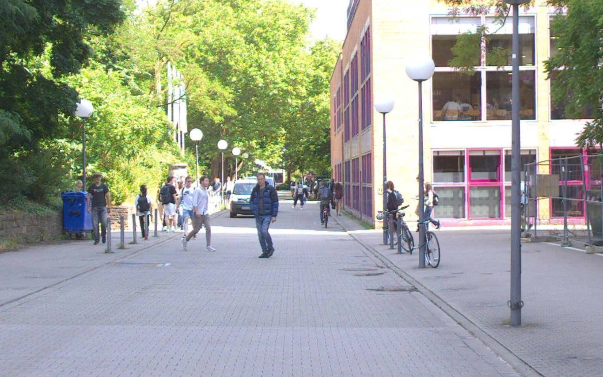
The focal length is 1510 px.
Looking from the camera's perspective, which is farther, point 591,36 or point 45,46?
point 45,46

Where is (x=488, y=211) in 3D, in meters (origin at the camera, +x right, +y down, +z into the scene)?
(6.59, 0.80, 53.20)

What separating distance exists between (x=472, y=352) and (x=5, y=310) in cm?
651

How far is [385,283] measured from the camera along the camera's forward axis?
78.0 ft

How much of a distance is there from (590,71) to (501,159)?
3230 centimetres

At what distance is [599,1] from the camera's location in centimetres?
3001

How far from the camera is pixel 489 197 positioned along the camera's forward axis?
5317cm

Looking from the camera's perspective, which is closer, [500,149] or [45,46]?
[45,46]

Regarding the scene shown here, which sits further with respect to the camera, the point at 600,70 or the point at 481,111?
the point at 481,111

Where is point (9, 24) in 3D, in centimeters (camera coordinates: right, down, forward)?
(-678, -380, 3529)

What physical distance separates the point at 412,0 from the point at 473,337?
126 feet

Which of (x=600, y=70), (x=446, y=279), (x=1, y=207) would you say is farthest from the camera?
(x=1, y=207)

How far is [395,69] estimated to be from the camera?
52.9m

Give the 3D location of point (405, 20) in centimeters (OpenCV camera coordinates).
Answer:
(365, -581, 5289)

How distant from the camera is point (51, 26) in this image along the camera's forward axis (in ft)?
125

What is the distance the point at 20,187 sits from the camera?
3950cm

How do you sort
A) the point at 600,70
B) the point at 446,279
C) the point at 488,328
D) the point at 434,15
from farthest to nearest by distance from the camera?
the point at 434,15, the point at 600,70, the point at 446,279, the point at 488,328

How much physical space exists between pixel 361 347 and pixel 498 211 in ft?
129

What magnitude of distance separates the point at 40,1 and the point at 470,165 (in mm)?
28991

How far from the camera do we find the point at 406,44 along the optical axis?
52870 millimetres

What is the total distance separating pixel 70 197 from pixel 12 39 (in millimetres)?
6170

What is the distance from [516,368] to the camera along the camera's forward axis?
12807 millimetres

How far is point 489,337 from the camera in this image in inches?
603
